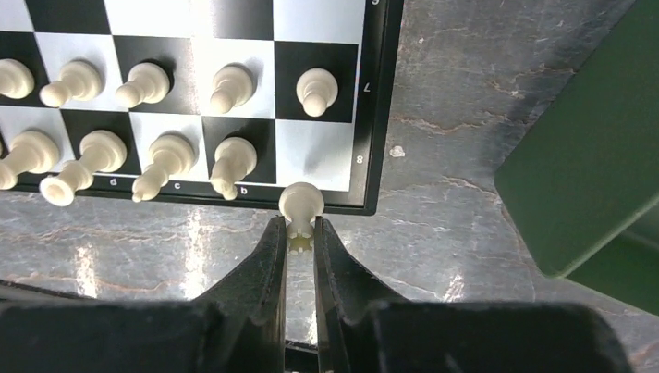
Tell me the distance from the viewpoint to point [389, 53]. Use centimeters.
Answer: 15 centimeters.
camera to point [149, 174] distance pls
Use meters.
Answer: 0.15 meters.
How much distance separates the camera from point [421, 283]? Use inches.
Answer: 9 inches.
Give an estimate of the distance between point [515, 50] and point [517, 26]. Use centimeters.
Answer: 1 centimeter.
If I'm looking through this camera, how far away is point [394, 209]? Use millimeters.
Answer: 205 millimeters.
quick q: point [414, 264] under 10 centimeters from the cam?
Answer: No.
